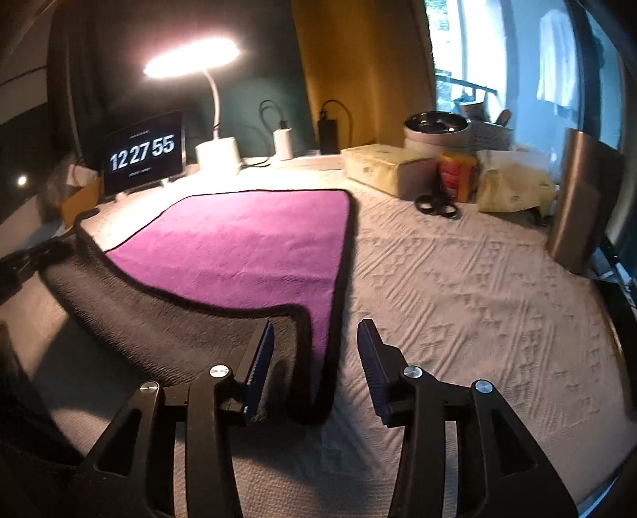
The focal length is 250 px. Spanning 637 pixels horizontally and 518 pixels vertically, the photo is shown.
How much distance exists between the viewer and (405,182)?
306mm

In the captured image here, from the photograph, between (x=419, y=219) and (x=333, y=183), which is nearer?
(x=419, y=219)

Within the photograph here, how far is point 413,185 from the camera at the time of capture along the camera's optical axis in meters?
0.316

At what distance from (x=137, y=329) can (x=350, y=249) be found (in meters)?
0.192

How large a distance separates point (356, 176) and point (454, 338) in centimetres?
29.6

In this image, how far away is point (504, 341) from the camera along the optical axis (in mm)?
129

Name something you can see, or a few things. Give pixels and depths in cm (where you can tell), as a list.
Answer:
- tissue box (382, 167): 31.3 cm
- red can (457, 175): 28.6 cm
- metal cup (581, 203)

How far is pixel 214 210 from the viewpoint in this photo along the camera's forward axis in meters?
0.324

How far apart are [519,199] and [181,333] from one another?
0.379 m

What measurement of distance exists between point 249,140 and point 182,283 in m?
0.419

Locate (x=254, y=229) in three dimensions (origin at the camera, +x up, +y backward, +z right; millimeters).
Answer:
(36, -271, -69)

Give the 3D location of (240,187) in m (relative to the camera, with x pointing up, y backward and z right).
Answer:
(0.129, -0.403, -0.130)

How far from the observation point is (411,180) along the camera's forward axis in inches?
12.18

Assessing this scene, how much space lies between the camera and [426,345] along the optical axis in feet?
0.465

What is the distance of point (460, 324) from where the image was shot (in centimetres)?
14.9

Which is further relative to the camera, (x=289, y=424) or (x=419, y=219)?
(x=419, y=219)

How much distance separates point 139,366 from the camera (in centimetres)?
11.1

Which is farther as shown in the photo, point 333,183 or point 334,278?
point 333,183
